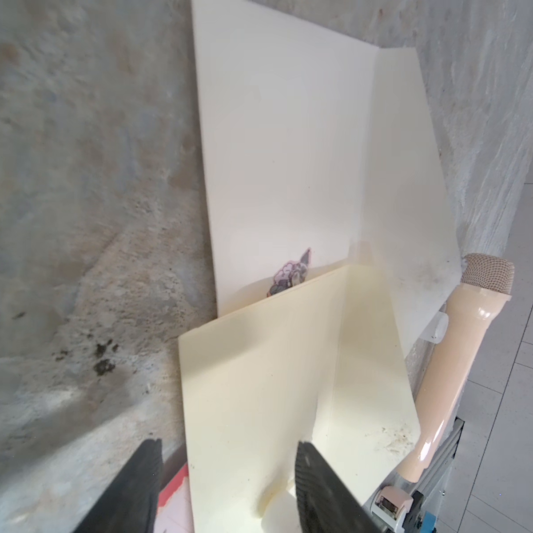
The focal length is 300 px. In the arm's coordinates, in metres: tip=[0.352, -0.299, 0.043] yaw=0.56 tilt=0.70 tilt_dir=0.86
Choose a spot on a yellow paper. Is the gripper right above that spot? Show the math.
Yellow paper: at (256, 391)
Spot straight below the gripper: (174, 402)
Gap right in the picture ≈ 0.040 m
Gap up in the picture ≈ -0.011 m (measured in the arm's xy plane; from this camera angle, the point appears above the landing spot)
Picture right, in the arm's axes = (cos(yaw), sin(yaw)) = (cos(0.56), sin(0.56)) = (0.847, 0.531)
Picture up, in the arm's axes = (-sin(yaw), cos(yaw)) = (-0.531, 0.847)
Move = gap right × picture right + gap up × picture up = 0.040 × (0.847, 0.531) + (-0.011) × (-0.531, 0.847) = (0.040, 0.012) m
Target = tip + move = (0.352, -0.299) + (0.040, 0.012) = (0.392, -0.287) m
Length of the move = √(0.040² + 0.012²) = 0.042 m
Lined up (within 0.02 m)? 0.042 ≥ 0.02, so no
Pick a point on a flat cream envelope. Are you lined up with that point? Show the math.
Flat cream envelope: at (278, 161)
Spot straight below the gripper: (174, 402)
Gap right in the picture ≈ 0.050 m
Gap up in the picture ≈ 0.087 m
Picture right, in the arm's axes = (cos(yaw), sin(yaw)) = (cos(0.56), sin(0.56)) = (0.847, 0.531)
Picture up, in the arm's axes = (-sin(yaw), cos(yaw)) = (-0.531, 0.847)
Move = gap right × picture right + gap up × picture up = 0.050 × (0.847, 0.531) + 0.087 × (-0.531, 0.847) = (-0.004, 0.100) m
Target = tip + move = (0.352, -0.299) + (-0.004, 0.100) = (0.348, -0.199) m
Length of the move = √((-0.004)² + 0.100²) = 0.100 m
Lined up (within 0.02 m)? 0.100 ≥ 0.02, so no
